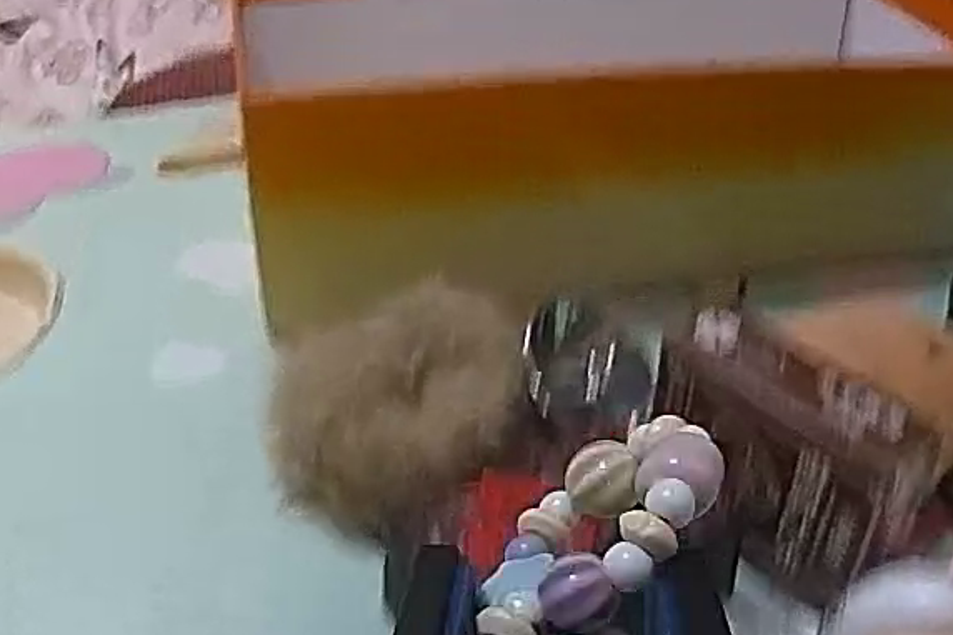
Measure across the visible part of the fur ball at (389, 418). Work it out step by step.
Actual span ≈ 5.4 cm
Edge pixels: (275, 472), (521, 356)
Apparent span = sqrt((521 - 275)^2 + (472 - 356)^2) = 272 px
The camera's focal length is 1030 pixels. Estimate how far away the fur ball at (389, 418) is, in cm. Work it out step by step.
Distance from the camera = focal length * actual span / apparent span = 1030 * 5.4 / 272 = 20.4 cm
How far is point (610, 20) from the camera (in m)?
0.361
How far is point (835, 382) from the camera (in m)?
0.183
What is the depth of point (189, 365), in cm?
23.8
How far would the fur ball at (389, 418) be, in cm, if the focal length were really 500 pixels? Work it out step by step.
Distance from the camera = focal length * actual span / apparent span = 500 * 5.4 / 272 = 9.9 cm
